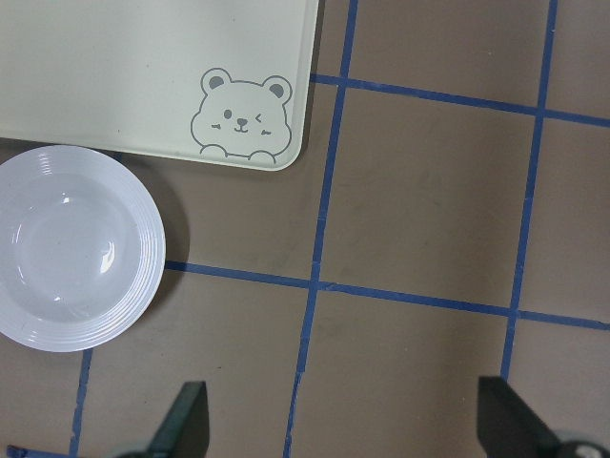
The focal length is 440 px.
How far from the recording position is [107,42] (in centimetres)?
50.5

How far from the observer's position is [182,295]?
513mm

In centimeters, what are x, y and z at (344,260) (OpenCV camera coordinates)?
(4.4, 3.7, 51.7)

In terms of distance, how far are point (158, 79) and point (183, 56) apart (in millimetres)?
39

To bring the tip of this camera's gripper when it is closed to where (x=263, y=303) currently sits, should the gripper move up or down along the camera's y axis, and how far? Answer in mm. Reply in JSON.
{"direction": "down", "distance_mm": 29}

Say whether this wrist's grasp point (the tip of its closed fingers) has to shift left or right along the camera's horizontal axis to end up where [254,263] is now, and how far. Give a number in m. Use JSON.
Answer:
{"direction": "left", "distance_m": 0.073}

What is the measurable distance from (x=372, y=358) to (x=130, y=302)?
28.2 cm

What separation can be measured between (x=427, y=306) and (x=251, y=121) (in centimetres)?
29.7

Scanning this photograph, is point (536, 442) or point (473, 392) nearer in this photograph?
point (536, 442)

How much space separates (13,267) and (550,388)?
0.64 m

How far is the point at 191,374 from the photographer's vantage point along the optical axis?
514 millimetres

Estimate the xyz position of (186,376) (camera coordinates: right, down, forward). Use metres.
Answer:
(-0.140, 0.171, 0.514)

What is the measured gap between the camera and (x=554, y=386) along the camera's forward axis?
0.53m

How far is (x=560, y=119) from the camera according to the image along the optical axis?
0.52 meters

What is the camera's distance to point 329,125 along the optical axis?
1.686 ft

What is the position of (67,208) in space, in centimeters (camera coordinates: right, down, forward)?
(-27.1, -2.3, 50.1)

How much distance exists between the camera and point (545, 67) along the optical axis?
0.52m

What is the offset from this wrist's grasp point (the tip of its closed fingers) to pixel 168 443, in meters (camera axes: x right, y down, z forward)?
(-0.047, -0.004, -0.049)

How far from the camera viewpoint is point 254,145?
51.1 cm

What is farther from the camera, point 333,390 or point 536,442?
point 333,390

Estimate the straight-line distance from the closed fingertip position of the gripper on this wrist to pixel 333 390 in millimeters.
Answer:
382

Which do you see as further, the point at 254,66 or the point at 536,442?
the point at 254,66

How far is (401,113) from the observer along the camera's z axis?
51.6 cm

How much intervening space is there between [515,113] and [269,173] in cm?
29.7

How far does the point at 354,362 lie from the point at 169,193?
291 millimetres
